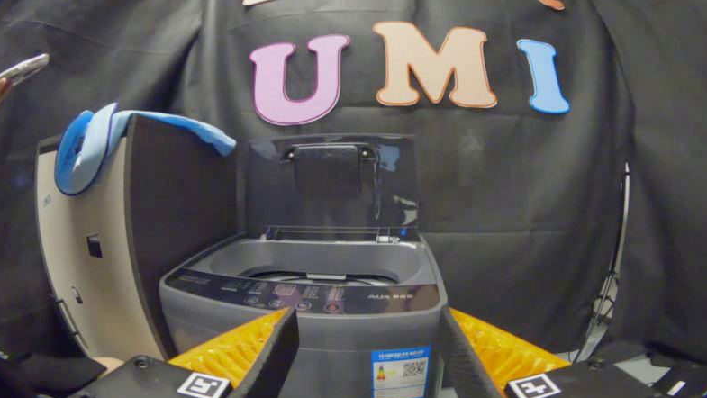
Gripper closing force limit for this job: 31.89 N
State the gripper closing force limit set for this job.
The gripper closing force limit is 31.89 N.

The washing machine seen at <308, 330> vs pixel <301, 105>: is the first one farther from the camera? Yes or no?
no

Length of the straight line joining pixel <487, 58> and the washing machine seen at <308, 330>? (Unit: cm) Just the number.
84.8

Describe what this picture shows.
A gripper with two orange-and-black fingers faces an open grey washing machine, with a cabinet holding a light blue cloth to its left and coloured letters on a black curtain behind.

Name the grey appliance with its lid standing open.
a top-loading washing machine

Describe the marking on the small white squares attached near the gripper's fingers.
black-and-white square marker patterns

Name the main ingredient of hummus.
chickpeas

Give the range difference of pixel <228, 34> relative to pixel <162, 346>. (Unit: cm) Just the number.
44.6

